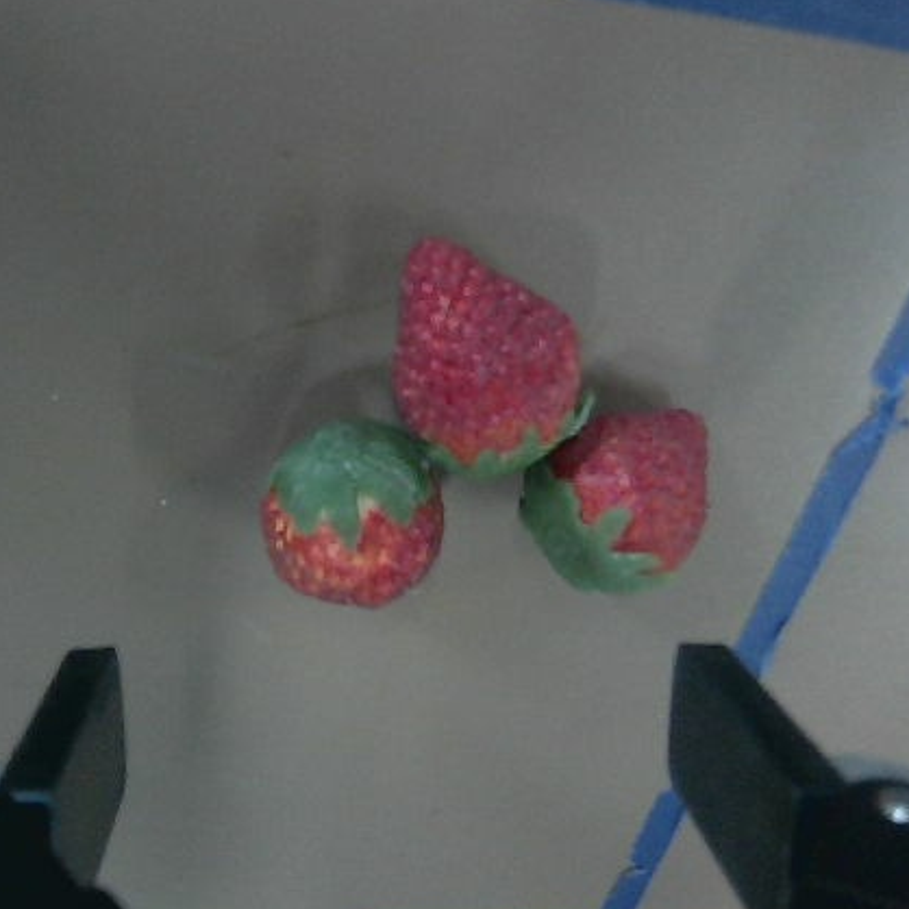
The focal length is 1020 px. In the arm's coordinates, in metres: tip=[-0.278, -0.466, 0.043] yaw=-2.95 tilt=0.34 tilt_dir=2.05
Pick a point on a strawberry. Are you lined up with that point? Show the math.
Strawberry: at (351, 509)
Going straight down, the gripper lands at: (380, 614)
Error right in the picture ≈ -0.004 m
Error up in the picture ≈ 0.021 m
Picture right, in the arm's axes = (cos(yaw), sin(yaw)) = (cos(-2.95), sin(-2.95)) = (-0.982, -0.190)
Picture up, in the arm's axes = (-sin(yaw), cos(yaw)) = (0.190, -0.982)
Move = error right · picture right + error up · picture up = -0.004 · (-0.982, -0.190) + 0.021 · (0.190, -0.982) = (0.008, -0.020) m
New position = tip + move = (-0.278, -0.466) + (0.008, -0.020) = (-0.270, -0.486) m
Distance to move = √(0.008² + (-0.020)²) = 0.022 m
Lined up (within 0.02 m)? 0.022 ≥ 0.02, so no
